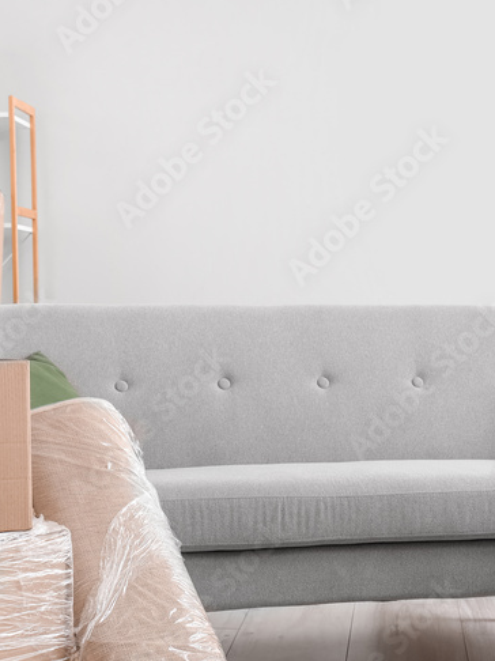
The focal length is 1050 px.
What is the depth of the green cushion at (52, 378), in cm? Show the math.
Edge pixels: (38, 351), (37, 408)
True span ≈ 11.1 cm
Span in the image = √((38 - 37)² + (408 - 351)²) = 57 px
Depth = focal length · true span / span in the image = 1050 · 11.1 / 57 = 204.5 cm
